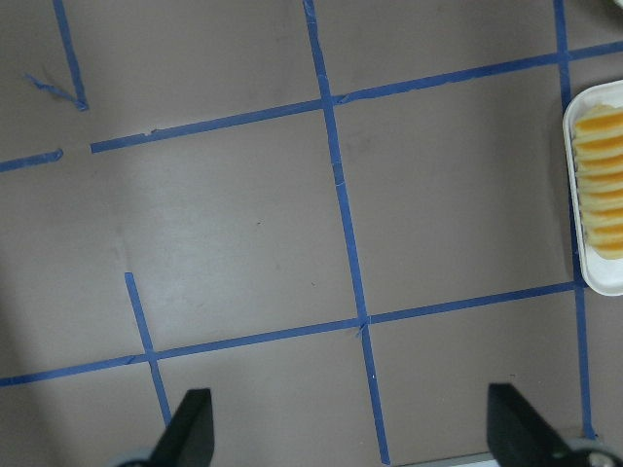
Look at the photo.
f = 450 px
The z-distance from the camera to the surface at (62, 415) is 0.54 m.
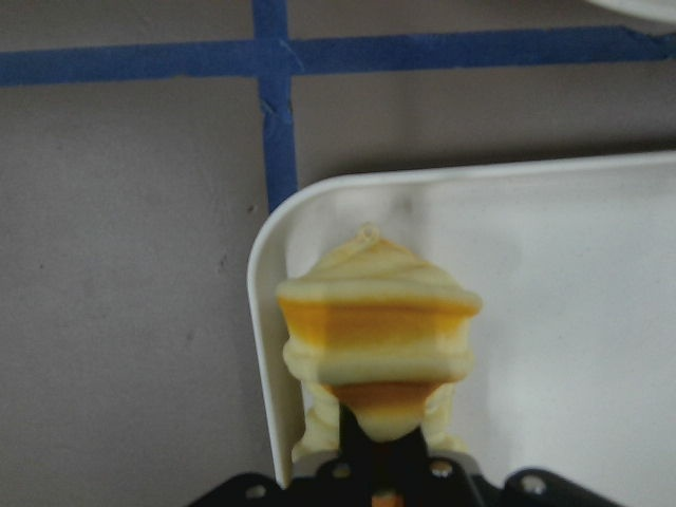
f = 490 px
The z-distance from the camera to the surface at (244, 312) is 0.17 m.
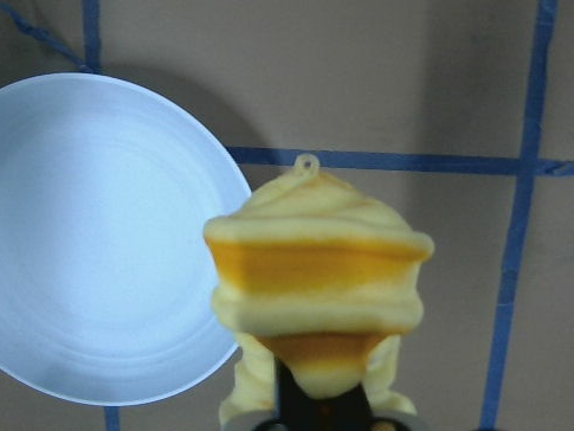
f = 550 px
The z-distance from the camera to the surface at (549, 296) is 0.33 m.
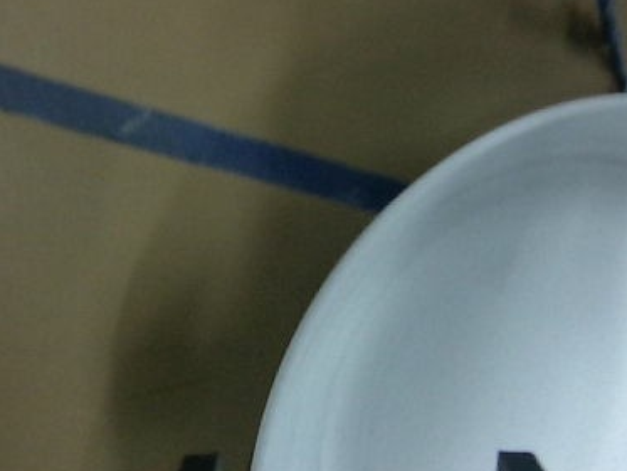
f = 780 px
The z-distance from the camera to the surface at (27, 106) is 0.18 m.
